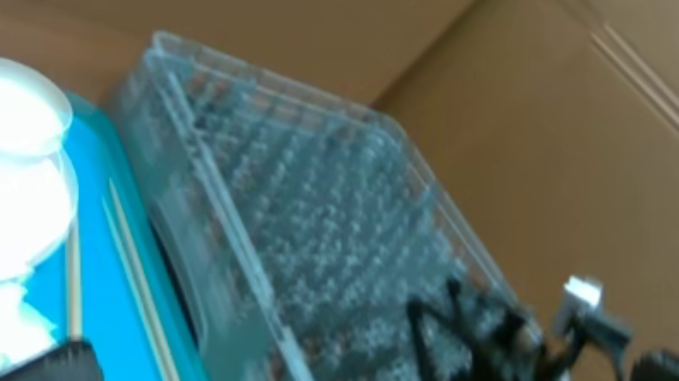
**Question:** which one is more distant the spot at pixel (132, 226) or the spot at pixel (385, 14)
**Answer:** It would be the spot at pixel (385, 14).

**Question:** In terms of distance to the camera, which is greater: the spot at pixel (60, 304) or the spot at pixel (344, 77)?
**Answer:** It's the spot at pixel (344, 77).

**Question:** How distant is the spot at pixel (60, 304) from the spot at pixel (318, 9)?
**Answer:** It comes to 59.2 centimetres.

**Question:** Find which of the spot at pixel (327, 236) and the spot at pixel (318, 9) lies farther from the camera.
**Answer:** The spot at pixel (318, 9) is the more distant one.

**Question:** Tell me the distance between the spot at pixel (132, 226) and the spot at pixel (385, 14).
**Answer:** Estimated: 59.9 centimetres.

